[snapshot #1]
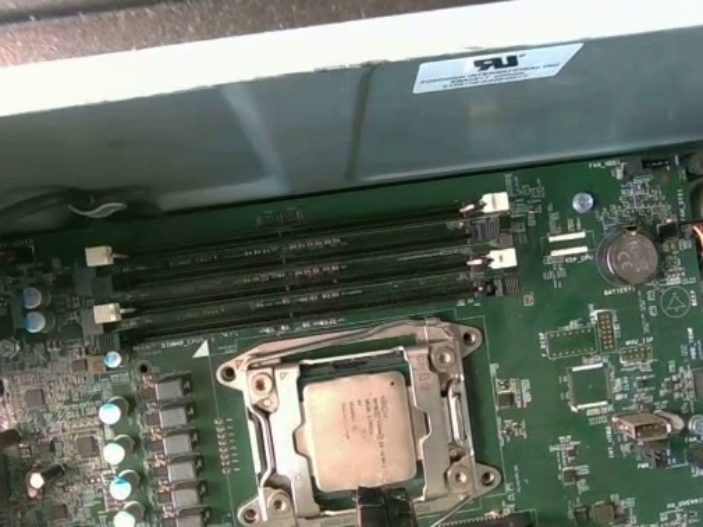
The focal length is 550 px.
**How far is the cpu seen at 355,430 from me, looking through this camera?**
20.4 cm

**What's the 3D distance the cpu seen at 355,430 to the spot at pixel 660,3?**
17.0 cm

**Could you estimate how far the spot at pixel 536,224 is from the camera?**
21.7 cm

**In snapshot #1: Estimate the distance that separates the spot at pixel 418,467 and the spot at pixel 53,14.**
18.8 cm

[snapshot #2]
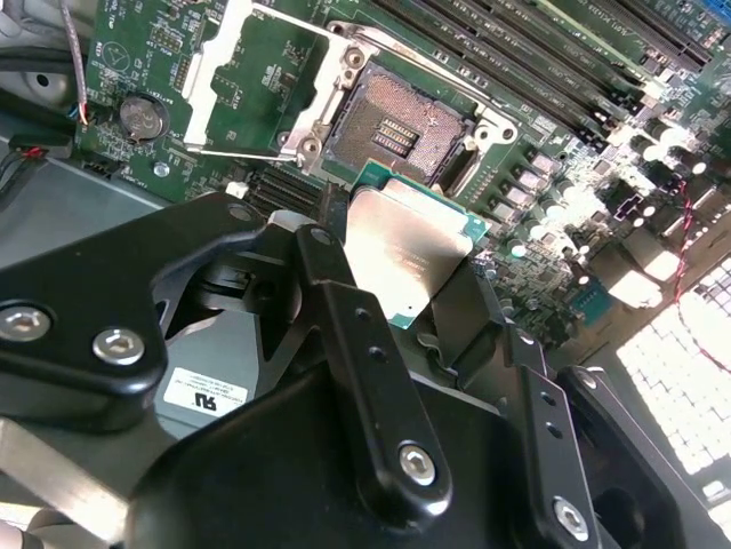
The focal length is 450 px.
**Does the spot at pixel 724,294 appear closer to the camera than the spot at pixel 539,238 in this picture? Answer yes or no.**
yes

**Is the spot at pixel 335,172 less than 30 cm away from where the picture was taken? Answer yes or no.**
yes

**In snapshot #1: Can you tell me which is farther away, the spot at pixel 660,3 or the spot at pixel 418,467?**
the spot at pixel 418,467

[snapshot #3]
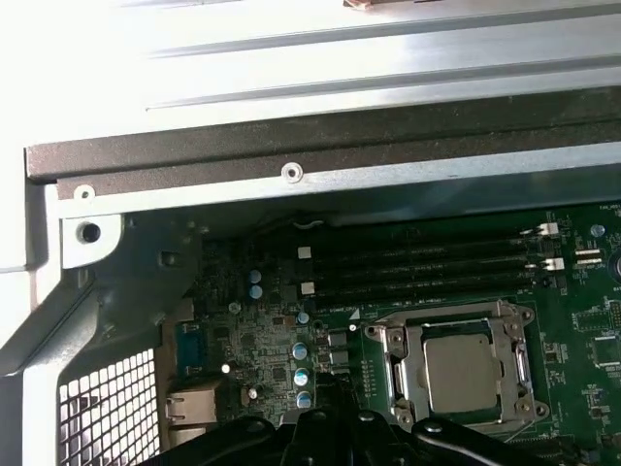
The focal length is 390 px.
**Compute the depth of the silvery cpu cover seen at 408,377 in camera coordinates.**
22.0 cm

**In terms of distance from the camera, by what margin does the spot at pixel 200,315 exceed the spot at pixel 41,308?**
14.3 cm

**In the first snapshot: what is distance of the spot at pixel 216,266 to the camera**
21.0 cm

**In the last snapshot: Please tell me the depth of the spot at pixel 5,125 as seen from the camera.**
27.3 cm

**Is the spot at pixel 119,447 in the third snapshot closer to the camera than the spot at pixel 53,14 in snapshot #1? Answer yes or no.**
no

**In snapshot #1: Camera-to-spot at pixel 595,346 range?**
21.6 cm

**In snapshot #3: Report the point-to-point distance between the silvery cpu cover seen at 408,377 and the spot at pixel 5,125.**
32.4 cm

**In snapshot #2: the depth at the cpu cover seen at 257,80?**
21.1 cm

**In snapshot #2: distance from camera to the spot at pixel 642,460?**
9.3 cm

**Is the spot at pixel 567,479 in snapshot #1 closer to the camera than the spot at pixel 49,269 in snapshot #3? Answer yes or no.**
no

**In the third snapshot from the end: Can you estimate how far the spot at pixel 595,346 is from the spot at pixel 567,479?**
5.4 cm

